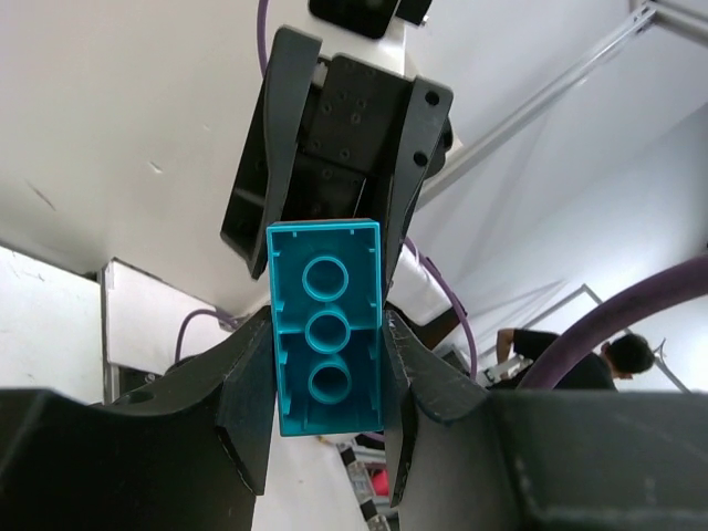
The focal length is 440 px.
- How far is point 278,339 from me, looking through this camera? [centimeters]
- About 12.6 centimeters from the camera.
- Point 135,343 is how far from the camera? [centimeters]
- Roughly 62.0 centimeters.
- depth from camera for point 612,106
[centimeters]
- About 96.7 centimeters from the camera.
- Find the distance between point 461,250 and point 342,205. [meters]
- It's about 0.999 meters.
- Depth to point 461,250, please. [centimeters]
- Roughly 116.8 centimeters.
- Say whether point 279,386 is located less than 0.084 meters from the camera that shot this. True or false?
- false
